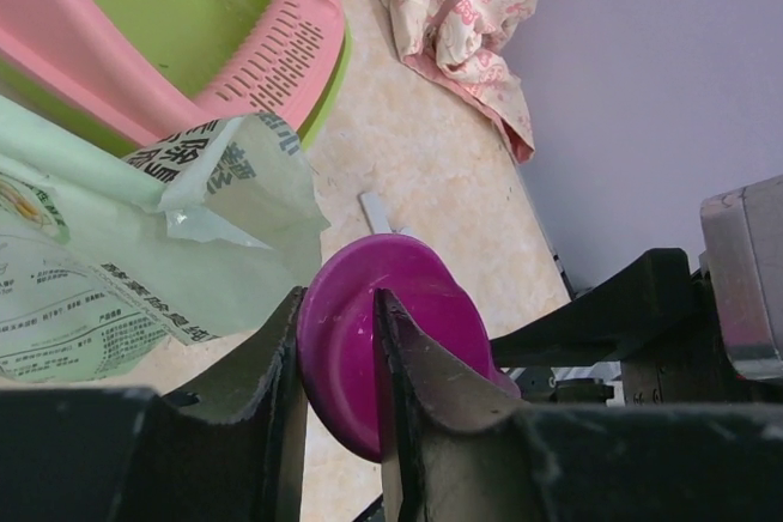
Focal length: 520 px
Suppose a robot drags the pale green printed plastic bag at (22, 263) a little to the left. Relative to the image, is that away from the centre or toward the centre? -> Away from the centre
If this photo were placed immediately to the left of another photo, would the pale green printed plastic bag at (22, 263) be closer to the join than to this photo's outer edge? -> No
